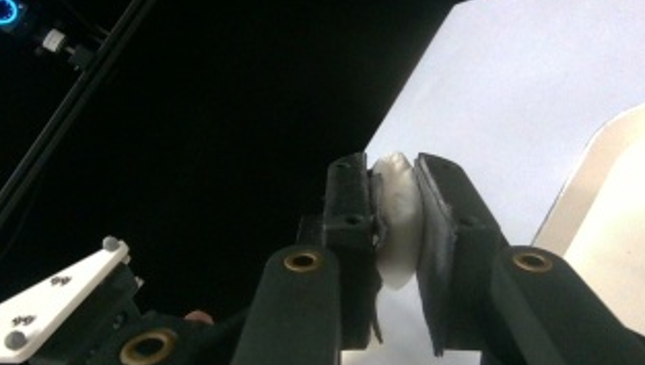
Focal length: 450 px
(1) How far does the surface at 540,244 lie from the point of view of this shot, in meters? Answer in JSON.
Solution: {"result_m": 0.235}
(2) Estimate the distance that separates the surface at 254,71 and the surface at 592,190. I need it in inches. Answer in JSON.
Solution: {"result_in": 35.8}
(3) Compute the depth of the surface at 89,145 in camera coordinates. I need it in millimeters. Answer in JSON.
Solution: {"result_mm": 990}
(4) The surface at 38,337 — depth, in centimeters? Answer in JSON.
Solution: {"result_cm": 18.2}
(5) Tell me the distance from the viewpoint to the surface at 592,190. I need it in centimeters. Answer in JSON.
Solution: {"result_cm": 23.7}
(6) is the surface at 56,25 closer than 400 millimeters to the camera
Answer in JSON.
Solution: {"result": false}
